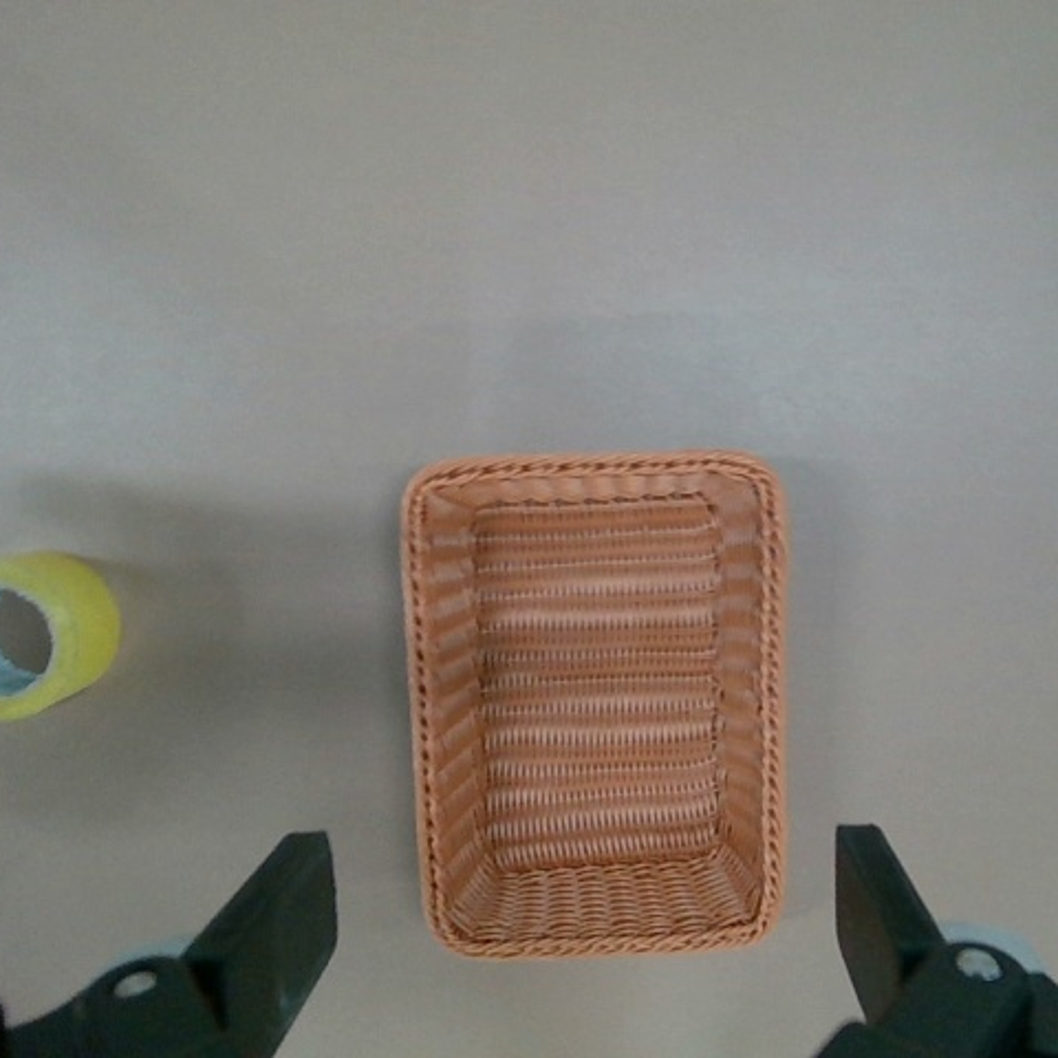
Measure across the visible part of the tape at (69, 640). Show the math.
Physical size: about 10.9 cm
Opposite edges: (26, 554), (26, 717)
Size in the image = 717 - 554 = 163 px
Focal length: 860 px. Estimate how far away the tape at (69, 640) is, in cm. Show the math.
Distance = focal length * physical size / size in the image = 860 * 10.9 / 163 = 57.5 cm
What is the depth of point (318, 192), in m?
0.575
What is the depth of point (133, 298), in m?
0.582
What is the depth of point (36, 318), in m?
0.583
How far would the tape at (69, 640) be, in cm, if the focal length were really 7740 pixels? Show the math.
Distance = focal length * physical size / size in the image = 7740 * 10.9 / 163 = 517.6 cm
